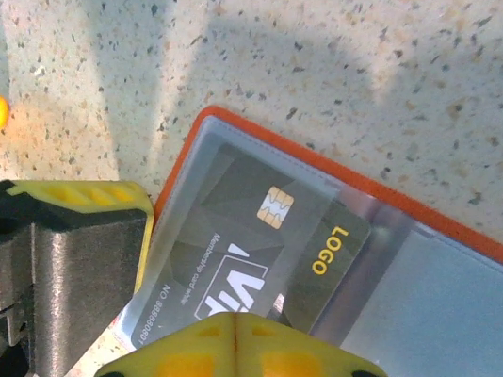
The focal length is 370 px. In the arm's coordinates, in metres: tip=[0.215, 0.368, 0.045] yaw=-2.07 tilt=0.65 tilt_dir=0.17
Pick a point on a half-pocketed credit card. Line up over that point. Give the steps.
Half-pocketed credit card: at (249, 237)
Going straight down, the gripper lands at: (274, 304)
Offset right in the picture ≈ -0.008 m
Offset up in the picture ≈ 0.022 m
Picture right, in the arm's axes = (cos(yaw), sin(yaw)) = (cos(-2.07), sin(-2.07)) = (-0.479, -0.878)
Picture up, in the arm's axes = (-sin(yaw), cos(yaw)) = (0.878, -0.479)
Move = offset right × picture right + offset up × picture up = -0.008 × (-0.479, -0.878) + 0.022 × (0.878, -0.479) = (0.023, -0.004) m
Goal = tip + move = (0.215, 0.368) + (0.023, -0.004) = (0.238, 0.364) m
Length of the move = √(0.023² + (-0.004)²) = 0.023 m
Lined up to begin with (within 0.02 m)? 0.023 ≥ 0.02, so no
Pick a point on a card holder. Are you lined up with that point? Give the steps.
Card holder: at (456, 286)
Going straight down, the gripper lands at: (274, 304)
Offset right in the picture ≈ 0.051 m
Offset up in the picture ≈ 0.011 m
Picture right, in the arm's axes = (cos(yaw), sin(yaw)) = (cos(-2.07), sin(-2.07)) = (-0.479, -0.878)
Picture up, in the arm's axes = (-sin(yaw), cos(yaw)) = (0.878, -0.479)
Move = offset right × picture right + offset up × picture up = 0.051 × (-0.479, -0.878) + 0.011 × (0.878, -0.479) = (-0.015, -0.050) m
Goal = tip + move = (0.215, 0.368) + (-0.015, -0.050) = (0.200, 0.318) m
Length of the move = √((-0.015)² + (-0.050)²) = 0.052 m
Lined up (within 0.02 m)? 0.052 ≥ 0.02, so no
